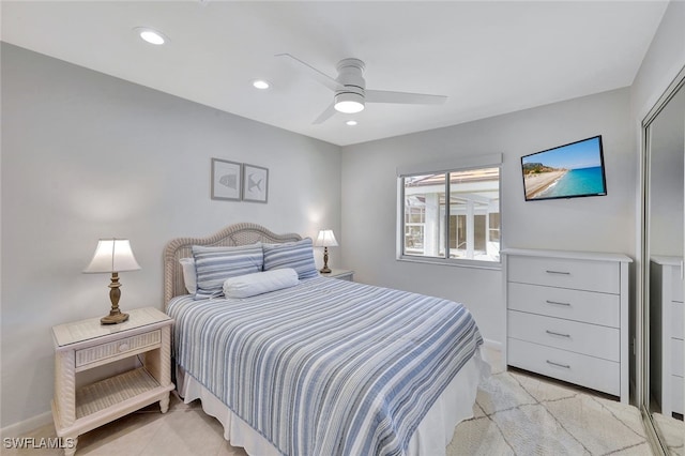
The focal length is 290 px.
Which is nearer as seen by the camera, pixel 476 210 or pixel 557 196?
pixel 557 196

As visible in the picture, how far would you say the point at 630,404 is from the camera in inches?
85.0

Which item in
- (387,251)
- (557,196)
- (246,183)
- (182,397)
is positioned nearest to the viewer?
(182,397)

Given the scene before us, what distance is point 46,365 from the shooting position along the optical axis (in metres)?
1.99

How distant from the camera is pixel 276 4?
151 cm

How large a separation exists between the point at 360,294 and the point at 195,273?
4.74 feet

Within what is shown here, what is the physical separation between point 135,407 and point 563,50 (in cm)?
375

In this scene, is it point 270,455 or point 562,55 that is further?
point 562,55

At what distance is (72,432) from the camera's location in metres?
1.67

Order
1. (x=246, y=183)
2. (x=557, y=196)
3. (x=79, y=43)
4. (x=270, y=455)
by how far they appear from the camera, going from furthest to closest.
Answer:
1. (x=246, y=183)
2. (x=557, y=196)
3. (x=79, y=43)
4. (x=270, y=455)

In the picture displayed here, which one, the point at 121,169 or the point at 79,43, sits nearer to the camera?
the point at 79,43

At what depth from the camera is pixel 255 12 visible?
1571 mm

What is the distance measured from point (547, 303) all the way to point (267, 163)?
3.18 m

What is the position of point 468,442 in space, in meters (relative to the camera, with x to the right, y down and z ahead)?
(0.79, 1.35, 1.79)

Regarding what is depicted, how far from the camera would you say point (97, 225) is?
86.8 inches

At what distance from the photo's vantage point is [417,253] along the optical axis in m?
3.90

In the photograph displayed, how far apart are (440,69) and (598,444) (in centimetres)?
271

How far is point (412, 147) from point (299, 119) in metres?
1.51

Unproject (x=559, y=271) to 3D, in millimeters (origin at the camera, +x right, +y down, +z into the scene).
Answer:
(1817, 363, 2391)

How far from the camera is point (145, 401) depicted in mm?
1954

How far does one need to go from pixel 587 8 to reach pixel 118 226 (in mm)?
3429

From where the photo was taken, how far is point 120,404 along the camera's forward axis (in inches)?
74.0

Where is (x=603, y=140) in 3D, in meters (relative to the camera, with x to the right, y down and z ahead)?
(2.30, -0.77, 2.51)
